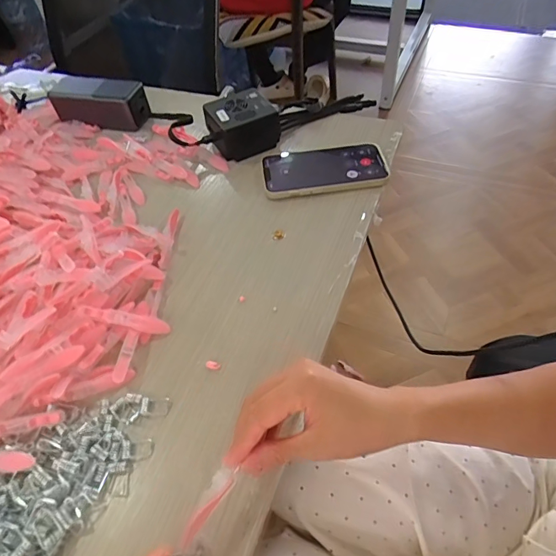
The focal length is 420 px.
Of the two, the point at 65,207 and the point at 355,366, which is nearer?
the point at 65,207

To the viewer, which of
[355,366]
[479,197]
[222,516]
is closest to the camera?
[222,516]

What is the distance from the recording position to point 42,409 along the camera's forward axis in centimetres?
34.3

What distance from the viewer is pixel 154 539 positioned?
29.7cm

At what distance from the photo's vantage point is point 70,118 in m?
0.606

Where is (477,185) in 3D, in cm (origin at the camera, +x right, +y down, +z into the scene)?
(74.6, -34.7, 158.4)

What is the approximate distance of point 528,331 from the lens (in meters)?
1.243

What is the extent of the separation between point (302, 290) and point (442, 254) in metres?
1.111

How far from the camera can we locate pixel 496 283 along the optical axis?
1.312m

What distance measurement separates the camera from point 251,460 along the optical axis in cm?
27.9

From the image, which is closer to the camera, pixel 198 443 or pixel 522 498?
pixel 198 443

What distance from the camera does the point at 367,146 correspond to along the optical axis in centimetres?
51.5

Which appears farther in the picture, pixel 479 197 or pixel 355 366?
pixel 479 197

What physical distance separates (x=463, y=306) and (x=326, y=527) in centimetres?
107.1

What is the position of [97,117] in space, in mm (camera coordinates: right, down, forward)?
(-251, -224, 591)

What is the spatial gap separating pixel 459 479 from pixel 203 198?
1.284ft

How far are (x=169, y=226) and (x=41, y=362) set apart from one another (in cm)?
18.6

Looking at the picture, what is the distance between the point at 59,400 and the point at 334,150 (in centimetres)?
39.7

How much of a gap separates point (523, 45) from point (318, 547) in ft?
8.992

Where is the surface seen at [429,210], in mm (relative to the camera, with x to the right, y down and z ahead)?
(545, -242, 1522)

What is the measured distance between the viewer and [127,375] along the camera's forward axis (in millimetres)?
366

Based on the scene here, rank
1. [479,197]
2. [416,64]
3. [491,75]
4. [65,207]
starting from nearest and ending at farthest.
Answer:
1. [65,207]
2. [479,197]
3. [491,75]
4. [416,64]

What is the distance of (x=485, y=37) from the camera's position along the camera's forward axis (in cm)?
231.5
